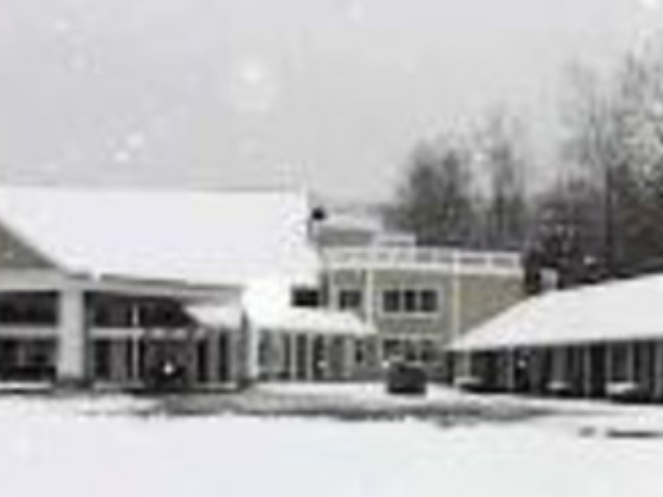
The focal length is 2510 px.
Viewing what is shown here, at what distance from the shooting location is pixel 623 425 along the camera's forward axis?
166ft

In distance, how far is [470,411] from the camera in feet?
198

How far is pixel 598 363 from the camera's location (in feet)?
252

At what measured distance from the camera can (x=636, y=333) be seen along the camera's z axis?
69878 mm

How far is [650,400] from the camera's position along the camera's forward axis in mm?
70247
